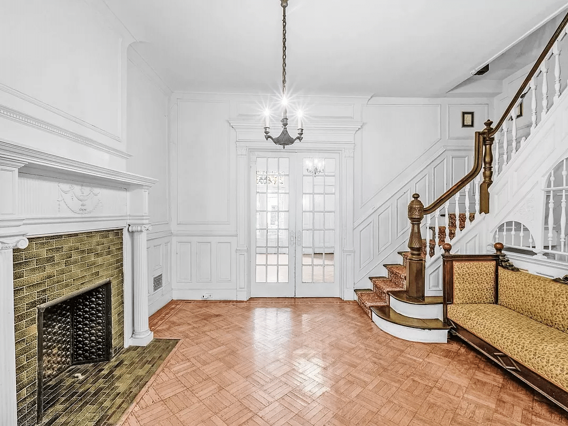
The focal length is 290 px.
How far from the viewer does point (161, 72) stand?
13.0ft

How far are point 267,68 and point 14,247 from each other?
129 inches

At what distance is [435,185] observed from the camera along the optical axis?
4876mm

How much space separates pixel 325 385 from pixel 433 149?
412 centimetres

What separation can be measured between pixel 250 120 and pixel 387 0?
2.56 m

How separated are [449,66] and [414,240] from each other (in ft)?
7.69

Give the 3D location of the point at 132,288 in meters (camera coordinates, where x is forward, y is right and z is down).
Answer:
(3.15, -1.64, 0.82)

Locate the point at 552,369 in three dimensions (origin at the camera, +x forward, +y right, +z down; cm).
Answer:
(201, 186, 109)

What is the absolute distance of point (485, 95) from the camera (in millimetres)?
4772

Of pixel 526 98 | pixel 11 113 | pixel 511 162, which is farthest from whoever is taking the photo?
pixel 526 98

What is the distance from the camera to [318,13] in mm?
2741

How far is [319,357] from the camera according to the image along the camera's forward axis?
290cm

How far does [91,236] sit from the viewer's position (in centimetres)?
255

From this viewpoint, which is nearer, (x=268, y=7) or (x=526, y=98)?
(x=268, y=7)

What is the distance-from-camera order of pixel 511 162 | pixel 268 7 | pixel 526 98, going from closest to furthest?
pixel 268 7 → pixel 511 162 → pixel 526 98

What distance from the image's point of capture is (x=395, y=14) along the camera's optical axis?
277 centimetres

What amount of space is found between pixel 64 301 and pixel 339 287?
148 inches

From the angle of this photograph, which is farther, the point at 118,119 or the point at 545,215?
the point at 545,215

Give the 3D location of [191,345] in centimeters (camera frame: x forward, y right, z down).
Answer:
(314, -99, 143)

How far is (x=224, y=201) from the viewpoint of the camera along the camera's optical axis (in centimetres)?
472

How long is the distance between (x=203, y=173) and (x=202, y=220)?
76cm

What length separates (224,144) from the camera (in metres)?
4.69
